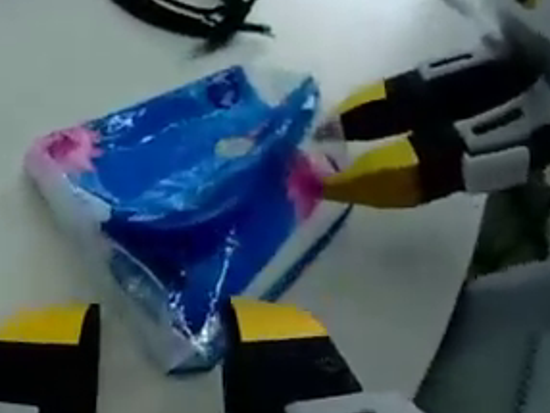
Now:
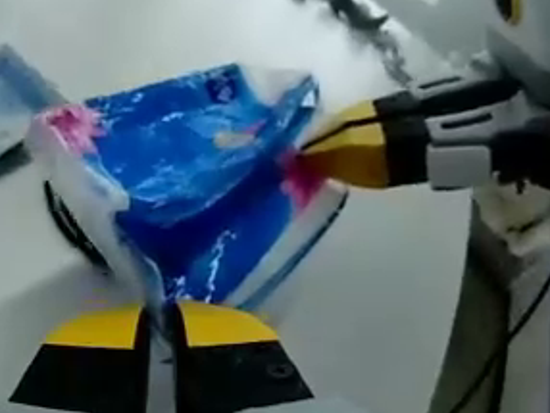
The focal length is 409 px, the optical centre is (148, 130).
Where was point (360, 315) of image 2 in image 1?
hidden
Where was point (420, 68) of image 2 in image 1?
out of view
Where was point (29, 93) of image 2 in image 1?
out of view
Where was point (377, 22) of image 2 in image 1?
out of view
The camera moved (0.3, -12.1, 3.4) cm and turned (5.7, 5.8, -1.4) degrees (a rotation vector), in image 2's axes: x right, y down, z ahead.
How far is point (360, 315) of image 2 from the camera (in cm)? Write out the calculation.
Same point in image 1: hidden, so can't triangulate
Depth ≈ 26.7 cm
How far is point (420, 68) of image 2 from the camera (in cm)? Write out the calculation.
Same point in image 1: out of view, so can't triangulate
Depth ≈ 92.9 cm
